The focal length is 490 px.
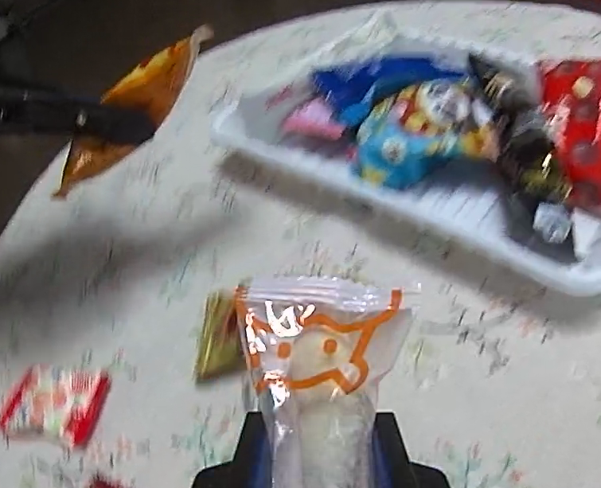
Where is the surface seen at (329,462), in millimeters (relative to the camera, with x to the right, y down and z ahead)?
(6, 46, 96)

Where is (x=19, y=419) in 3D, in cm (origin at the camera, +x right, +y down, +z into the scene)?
(-15.3, 8.9, 21.9)

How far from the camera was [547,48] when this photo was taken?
38.6 cm

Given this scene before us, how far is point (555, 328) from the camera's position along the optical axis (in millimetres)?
206

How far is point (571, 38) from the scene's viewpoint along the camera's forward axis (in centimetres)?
39.3

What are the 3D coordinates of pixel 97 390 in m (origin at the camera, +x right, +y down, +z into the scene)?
(-0.107, 0.074, 0.232)

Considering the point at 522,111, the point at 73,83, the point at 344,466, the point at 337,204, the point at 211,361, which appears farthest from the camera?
the point at 73,83

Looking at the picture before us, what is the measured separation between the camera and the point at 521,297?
22.2 centimetres

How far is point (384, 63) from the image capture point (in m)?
0.31

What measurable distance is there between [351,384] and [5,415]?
0.23 metres

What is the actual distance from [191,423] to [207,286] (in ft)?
0.27

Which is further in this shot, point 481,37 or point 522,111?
point 481,37

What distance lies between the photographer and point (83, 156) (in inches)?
8.84

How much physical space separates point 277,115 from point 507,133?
151mm

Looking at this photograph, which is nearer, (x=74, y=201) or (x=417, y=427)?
(x=417, y=427)

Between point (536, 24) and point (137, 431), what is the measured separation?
1.636ft

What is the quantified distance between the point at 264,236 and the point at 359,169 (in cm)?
6.8

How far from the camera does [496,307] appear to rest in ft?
0.73

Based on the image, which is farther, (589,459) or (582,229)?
(582,229)

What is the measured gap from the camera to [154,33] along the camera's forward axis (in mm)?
2295

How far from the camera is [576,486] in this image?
153 millimetres

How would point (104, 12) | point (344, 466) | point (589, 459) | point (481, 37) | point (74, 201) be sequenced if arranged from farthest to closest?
point (104, 12) > point (481, 37) > point (74, 201) > point (589, 459) > point (344, 466)

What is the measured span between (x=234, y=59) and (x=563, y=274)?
415 mm
